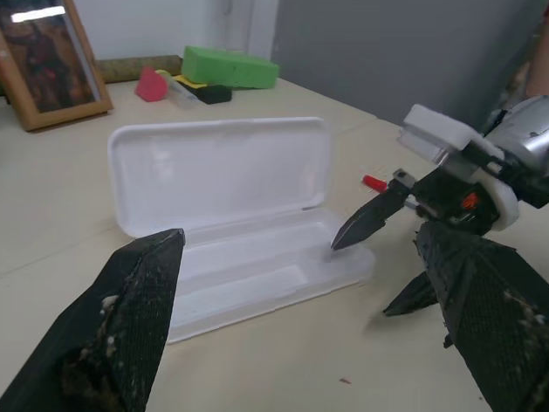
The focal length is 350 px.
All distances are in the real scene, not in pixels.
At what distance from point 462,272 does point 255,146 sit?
25.7cm

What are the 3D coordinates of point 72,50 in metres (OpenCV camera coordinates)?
(-0.283, -0.218, 0.477)

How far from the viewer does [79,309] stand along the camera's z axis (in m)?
0.06

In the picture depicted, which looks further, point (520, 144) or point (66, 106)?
point (66, 106)

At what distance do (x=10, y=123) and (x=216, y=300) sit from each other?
1.388 ft

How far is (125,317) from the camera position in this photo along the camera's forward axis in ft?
0.20

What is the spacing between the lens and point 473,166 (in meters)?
0.20

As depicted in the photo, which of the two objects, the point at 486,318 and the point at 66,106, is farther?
the point at 66,106

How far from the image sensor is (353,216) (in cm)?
28.5

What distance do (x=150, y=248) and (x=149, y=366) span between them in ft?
0.08

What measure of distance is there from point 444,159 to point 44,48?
509 mm

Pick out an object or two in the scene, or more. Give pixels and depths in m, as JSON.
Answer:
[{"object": "red marker", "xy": [374, 182], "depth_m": 0.432}]

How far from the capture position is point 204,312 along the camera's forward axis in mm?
247

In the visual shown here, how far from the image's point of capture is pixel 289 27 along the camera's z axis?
893 mm

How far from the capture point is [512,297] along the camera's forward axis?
6.3 cm

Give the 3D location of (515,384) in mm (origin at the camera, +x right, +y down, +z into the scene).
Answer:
(44, 33, 62)

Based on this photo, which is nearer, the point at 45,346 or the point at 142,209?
the point at 45,346

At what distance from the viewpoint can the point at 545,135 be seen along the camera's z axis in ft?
0.73
